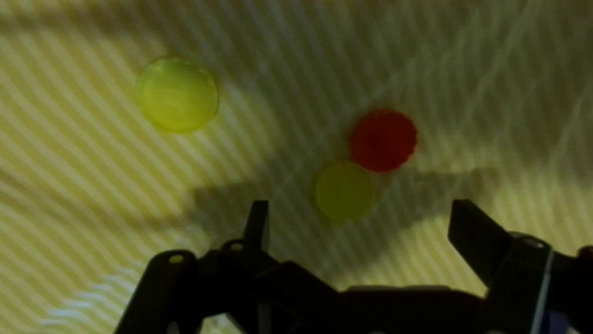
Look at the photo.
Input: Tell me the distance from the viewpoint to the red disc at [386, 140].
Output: Close to 161 millimeters.
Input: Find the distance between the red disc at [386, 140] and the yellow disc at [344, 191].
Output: Roughly 33 millimeters.
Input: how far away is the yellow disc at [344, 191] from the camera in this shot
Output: 172 millimeters or so.
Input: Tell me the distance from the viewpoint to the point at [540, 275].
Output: Its depth is about 92 millimeters.
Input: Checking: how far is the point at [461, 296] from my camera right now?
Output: It's about 94 millimeters away.
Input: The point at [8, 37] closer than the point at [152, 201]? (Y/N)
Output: Y.
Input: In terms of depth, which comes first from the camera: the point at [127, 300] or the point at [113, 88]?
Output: The point at [113, 88] is nearer the lens.
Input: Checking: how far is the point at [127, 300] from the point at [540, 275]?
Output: It comes to 184 millimeters.
